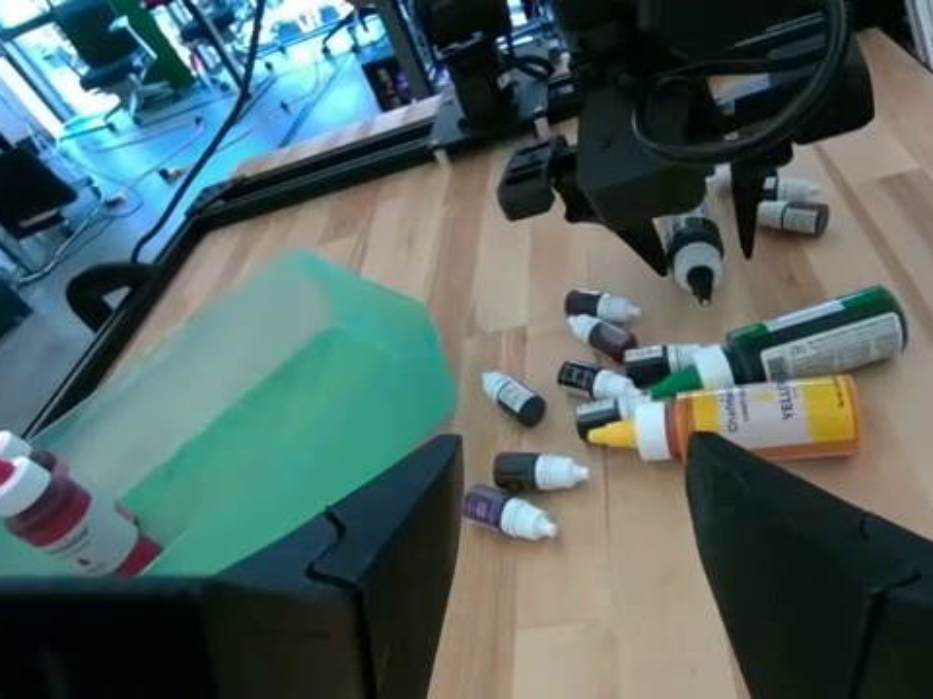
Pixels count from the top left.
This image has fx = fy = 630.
(1) Of the two upright gridlines in a rule-of-thirds overlay, which one, right or left, is closer to the pink bottle near (70,523)?
Solution: left
(2) Where would you grab the larger green bottle near (848,332), its right or left side, to pull it out toward the nearest side edge of the image?
Solution: right
(3) With a barrier placed midway between the larger green bottle near (848,332) and the pink bottle near (70,523), which side of it in the image, right or left, would the arm reach to grab the larger green bottle near (848,332)?
Solution: right
